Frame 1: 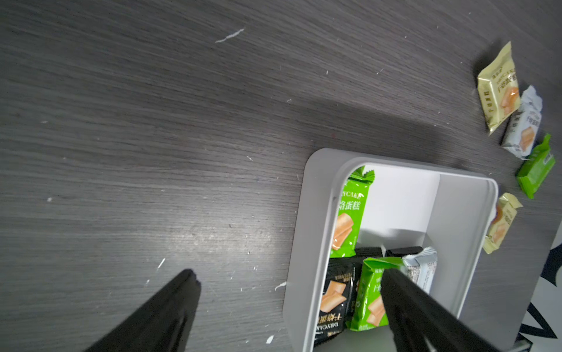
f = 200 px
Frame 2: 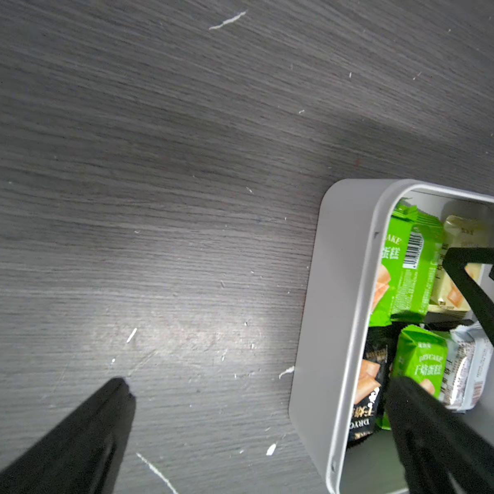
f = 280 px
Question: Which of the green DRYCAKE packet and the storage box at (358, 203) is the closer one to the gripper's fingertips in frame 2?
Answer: The storage box.

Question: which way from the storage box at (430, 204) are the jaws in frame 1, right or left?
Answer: Left.

